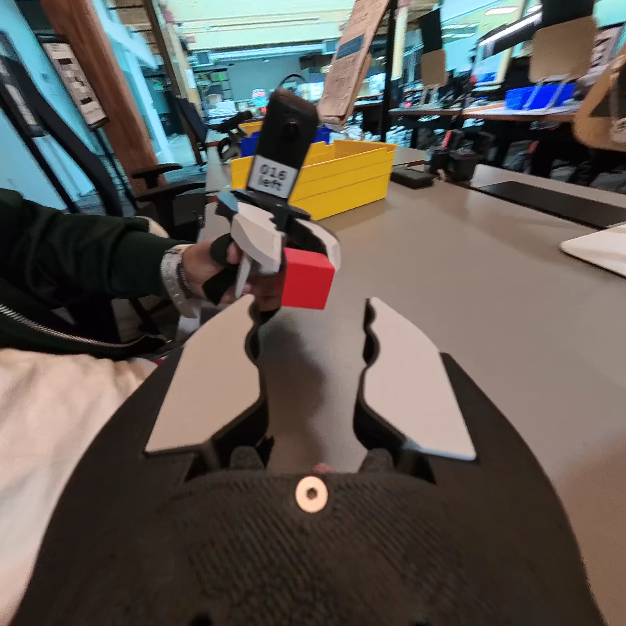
How far away does pixel column 592, row 396 sit from the point where this was shot?
Options: 9.5 cm | 19.8 cm
Answer: 19.8 cm
How far away does pixel column 41, row 267 sit from the point where this was shot?
Options: 19.9 cm | 29.8 cm | 66.8 cm | 44.7 cm
Answer: 29.8 cm
How far away does pixel column 518, row 439 sit from the point where this was shot?
Options: 6.5 cm | 2.1 cm | 3.7 cm | 11.5 cm
Answer: 6.5 cm
How far away does pixel column 454, row 81 sit from the point where this was shot?
Options: 128.4 cm | 240.7 cm
Answer: 240.7 cm
How far away does pixel column 323, row 93 sit from the point where this was shot?
Options: 209.4 cm | 120.5 cm | 39.9 cm | 69.4 cm
Answer: 120.5 cm
How far away does pixel column 446, row 404 sit from the point where this was shot?
Options: 13.9 cm | 26.1 cm | 7.4 cm
Answer: 7.4 cm
Work out how far pixel column 7, row 52 is from the camera's viewpoint.
Options: 333.1 cm | 601.7 cm
Answer: 333.1 cm
